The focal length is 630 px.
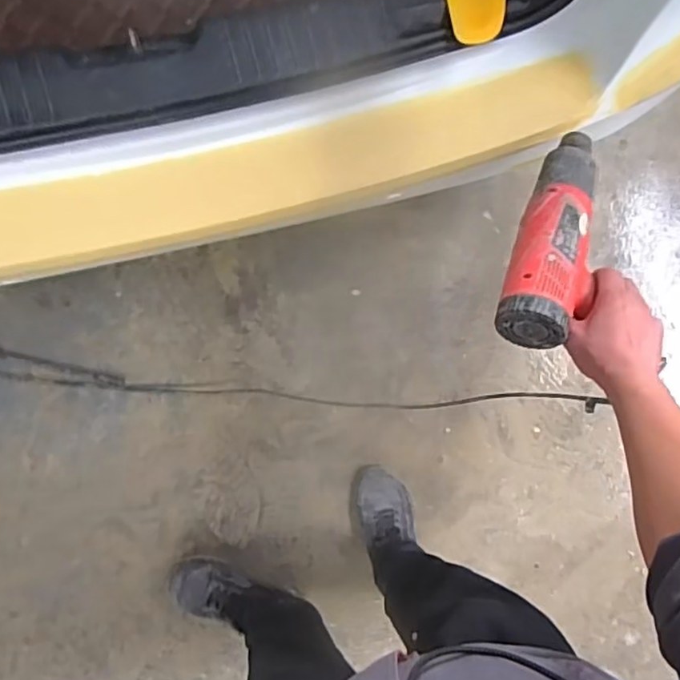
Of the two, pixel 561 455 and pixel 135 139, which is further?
pixel 561 455

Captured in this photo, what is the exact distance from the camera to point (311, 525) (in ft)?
4.35

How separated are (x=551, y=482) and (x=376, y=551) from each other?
1.363ft

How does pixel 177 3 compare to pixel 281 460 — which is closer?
pixel 177 3

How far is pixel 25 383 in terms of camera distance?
1.37m

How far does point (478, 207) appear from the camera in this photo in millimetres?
1298

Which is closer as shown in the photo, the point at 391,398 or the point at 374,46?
the point at 374,46

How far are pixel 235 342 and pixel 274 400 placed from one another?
143 millimetres

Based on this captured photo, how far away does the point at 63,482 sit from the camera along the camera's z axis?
1.35m

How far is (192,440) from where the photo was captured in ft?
4.43

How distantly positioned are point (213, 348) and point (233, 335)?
47 mm

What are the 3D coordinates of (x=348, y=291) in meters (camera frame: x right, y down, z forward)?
(0.035, -0.093, 1.354)

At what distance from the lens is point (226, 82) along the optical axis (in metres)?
0.69

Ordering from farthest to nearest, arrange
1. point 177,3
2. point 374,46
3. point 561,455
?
point 561,455 → point 177,3 → point 374,46

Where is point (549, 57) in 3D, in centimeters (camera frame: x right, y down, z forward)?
(24.2, -31.3, 69.8)

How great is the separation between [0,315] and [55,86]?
793 millimetres

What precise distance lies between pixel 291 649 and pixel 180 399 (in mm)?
537

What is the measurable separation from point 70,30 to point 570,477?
1.15m

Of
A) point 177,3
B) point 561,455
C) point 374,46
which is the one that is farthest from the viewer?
point 561,455

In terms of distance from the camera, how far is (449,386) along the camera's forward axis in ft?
4.41

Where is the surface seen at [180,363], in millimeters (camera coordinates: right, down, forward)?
(-301, 56, 1351)

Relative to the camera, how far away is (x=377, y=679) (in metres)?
0.42

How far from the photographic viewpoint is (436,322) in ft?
4.42
